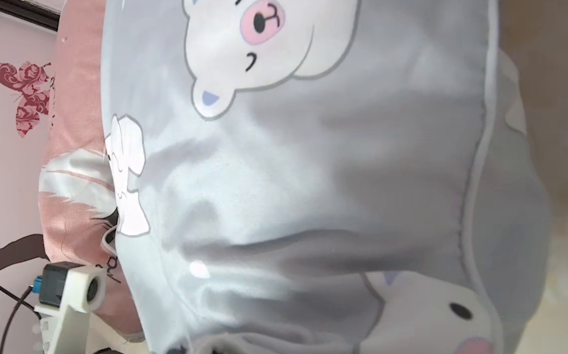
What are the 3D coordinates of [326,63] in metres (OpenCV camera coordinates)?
(0.012, -0.035, 0.117)

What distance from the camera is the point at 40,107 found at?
26.76 inches

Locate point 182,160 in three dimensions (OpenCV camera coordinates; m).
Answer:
(-0.045, -0.007, 0.142)

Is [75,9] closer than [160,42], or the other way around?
[160,42]

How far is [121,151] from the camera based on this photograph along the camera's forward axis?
0.179 meters

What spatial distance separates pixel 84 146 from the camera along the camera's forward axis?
37.6cm

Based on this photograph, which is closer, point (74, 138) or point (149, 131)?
point (149, 131)

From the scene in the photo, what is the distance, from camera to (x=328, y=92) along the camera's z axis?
11.6cm

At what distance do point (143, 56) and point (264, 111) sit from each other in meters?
0.095

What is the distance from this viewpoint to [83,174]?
1.184ft

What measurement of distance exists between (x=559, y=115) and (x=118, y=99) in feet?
0.787

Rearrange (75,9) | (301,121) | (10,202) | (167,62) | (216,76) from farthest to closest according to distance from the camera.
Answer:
(10,202) > (75,9) > (167,62) > (216,76) > (301,121)

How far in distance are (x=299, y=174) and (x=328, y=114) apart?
0.020m

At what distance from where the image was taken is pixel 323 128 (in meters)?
0.113

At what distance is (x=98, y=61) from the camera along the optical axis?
1.350ft

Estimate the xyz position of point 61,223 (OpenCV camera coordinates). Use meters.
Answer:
(-0.255, 0.050, 0.335)

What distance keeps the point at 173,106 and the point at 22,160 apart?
72.9cm

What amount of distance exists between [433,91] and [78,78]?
45.3cm

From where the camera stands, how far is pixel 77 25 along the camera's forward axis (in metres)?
0.441

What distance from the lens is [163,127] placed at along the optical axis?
0.154 metres

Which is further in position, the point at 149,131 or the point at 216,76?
the point at 149,131

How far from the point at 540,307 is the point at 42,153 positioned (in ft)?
2.759

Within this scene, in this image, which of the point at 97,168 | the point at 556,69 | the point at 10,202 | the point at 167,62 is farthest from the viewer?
the point at 10,202
